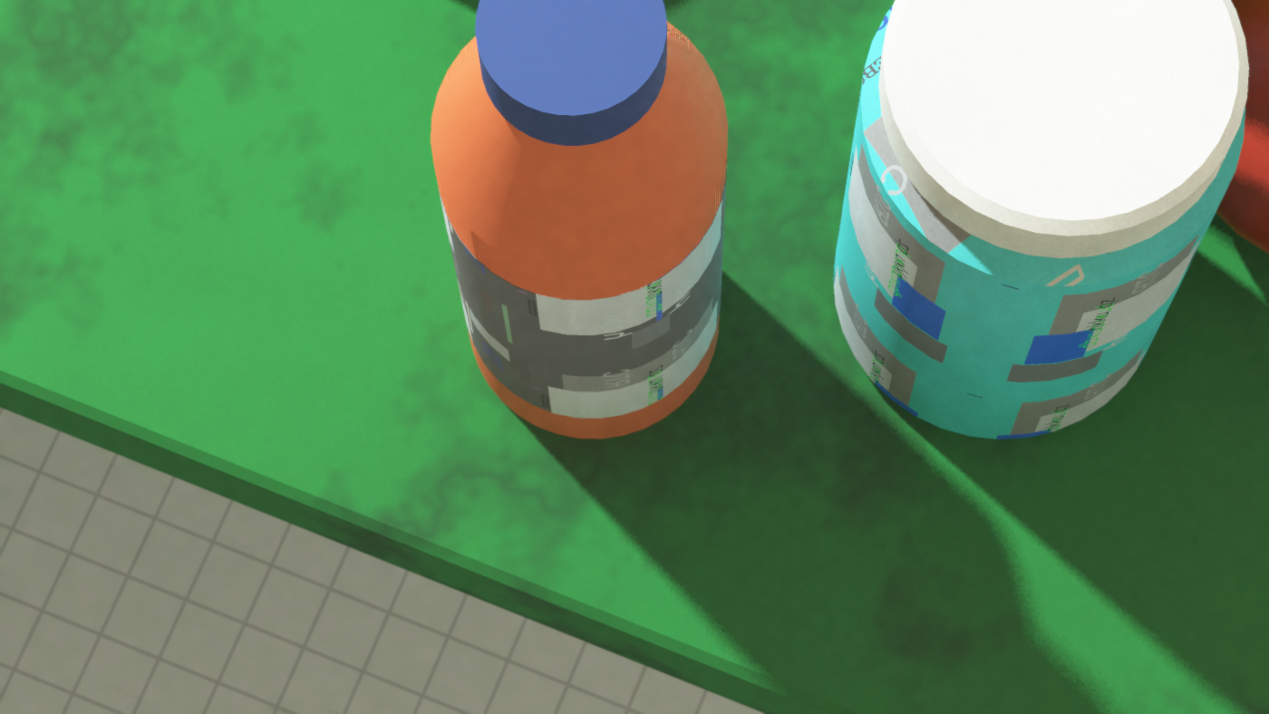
The z-distance from the camera to the bottle at column 585, row 208 is 502 mm.
The jar at column 1031, row 198 and the bottle at column 585, row 208 are 73 mm apart.
Of the jar at column 1031, row 198 and the spot at pixel column 634, row 458, the camera is closer to the jar at column 1031, row 198.
